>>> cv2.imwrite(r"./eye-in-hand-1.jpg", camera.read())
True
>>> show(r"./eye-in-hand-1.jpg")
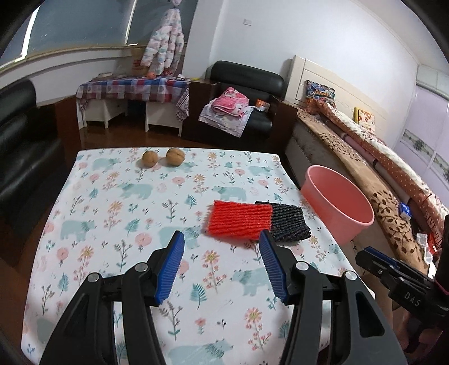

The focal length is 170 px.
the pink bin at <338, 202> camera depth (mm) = 447
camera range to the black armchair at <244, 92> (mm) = 1540
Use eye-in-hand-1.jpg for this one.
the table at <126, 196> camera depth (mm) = 259
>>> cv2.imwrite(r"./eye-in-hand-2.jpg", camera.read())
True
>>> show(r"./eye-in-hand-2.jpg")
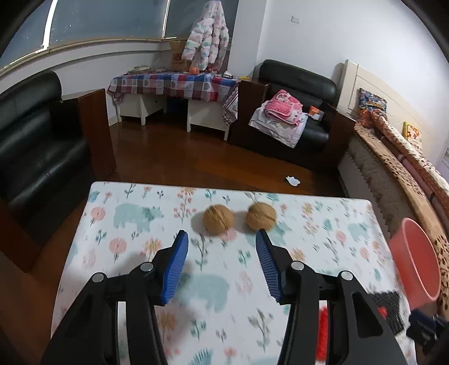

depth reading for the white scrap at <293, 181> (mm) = 1136
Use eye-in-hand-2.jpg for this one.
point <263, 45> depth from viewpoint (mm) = 1292
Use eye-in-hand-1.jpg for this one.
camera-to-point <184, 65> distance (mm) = 1555
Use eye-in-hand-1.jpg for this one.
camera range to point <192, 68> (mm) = 1579
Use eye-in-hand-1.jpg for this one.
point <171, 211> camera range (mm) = 259
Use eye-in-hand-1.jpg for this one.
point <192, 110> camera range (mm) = 1316
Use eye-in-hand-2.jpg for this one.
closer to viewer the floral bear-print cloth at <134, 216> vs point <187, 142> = floral bear-print cloth at <134, 216>
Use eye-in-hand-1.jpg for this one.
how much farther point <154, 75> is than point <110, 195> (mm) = 976
